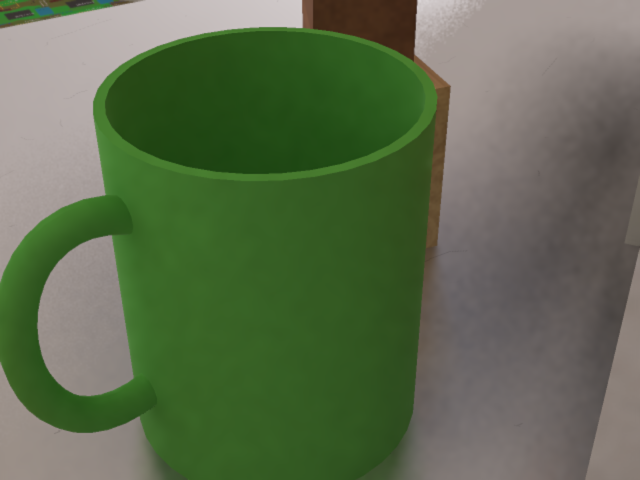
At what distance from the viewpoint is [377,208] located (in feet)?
0.730

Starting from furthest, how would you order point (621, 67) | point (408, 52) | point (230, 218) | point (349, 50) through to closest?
point (621, 67)
point (408, 52)
point (349, 50)
point (230, 218)

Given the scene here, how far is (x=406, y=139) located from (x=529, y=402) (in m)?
0.116

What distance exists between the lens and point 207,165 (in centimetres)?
29.5

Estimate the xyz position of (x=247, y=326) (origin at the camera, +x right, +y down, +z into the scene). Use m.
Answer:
(-0.018, 0.021, 0.231)

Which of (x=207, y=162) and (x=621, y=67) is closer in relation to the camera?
(x=207, y=162)

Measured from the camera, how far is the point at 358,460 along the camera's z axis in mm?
269

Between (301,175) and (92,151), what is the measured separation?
245 millimetres

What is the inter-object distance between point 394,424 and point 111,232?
0.337 feet

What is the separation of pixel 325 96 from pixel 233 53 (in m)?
0.030

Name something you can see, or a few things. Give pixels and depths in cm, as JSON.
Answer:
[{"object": "mug", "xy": [250, 263], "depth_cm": 22.0}]

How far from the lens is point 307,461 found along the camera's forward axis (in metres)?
0.260

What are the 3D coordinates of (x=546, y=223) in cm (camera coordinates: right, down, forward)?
(9.2, -0.7, 38.2)

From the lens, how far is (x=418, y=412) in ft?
0.967

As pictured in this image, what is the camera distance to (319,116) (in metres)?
0.290

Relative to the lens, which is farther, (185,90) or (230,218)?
(185,90)

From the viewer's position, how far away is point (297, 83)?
0.285 metres

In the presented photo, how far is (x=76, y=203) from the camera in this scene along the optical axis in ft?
0.736
